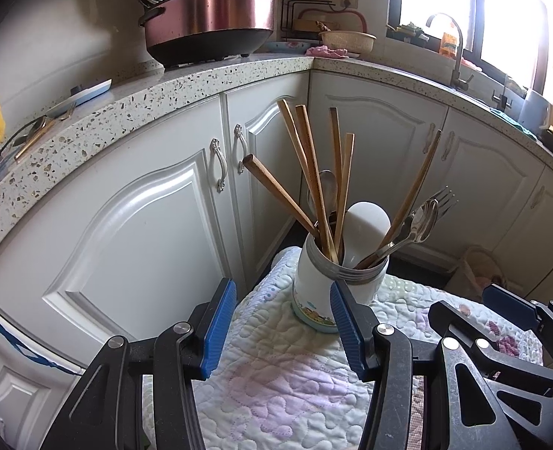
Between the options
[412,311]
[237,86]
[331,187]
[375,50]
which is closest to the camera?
[331,187]

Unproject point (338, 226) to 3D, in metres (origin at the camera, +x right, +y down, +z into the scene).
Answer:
(0.065, 0.002, 0.235)

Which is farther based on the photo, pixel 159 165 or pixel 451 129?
pixel 451 129

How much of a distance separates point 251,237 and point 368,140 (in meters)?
0.50

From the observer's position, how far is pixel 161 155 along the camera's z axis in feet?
0.91

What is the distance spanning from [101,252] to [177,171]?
16.2 centimetres

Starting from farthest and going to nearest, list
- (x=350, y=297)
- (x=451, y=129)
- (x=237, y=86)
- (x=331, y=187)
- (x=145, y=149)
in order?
1. (x=451, y=129)
2. (x=237, y=86)
3. (x=145, y=149)
4. (x=331, y=187)
5. (x=350, y=297)

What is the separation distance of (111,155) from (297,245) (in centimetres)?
84.9

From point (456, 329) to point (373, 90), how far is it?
71.2 centimetres

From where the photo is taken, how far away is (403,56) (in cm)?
80.1

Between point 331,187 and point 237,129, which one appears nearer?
point 331,187

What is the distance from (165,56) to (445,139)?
0.83 m

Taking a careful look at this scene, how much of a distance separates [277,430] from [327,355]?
112 mm

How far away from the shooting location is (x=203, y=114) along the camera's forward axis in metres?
0.32

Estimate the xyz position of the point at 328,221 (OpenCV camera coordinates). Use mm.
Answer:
(54, -4, 236)

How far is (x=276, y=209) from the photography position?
2.587 ft

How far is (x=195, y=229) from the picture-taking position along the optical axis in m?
0.41

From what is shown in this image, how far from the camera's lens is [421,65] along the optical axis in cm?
77.8

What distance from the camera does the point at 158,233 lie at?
0.32 metres

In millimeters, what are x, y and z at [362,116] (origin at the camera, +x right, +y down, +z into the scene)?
(275, -354, 658)

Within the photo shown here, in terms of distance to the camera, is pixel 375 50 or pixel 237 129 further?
pixel 375 50

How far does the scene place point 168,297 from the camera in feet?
1.25

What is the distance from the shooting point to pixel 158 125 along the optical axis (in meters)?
0.25
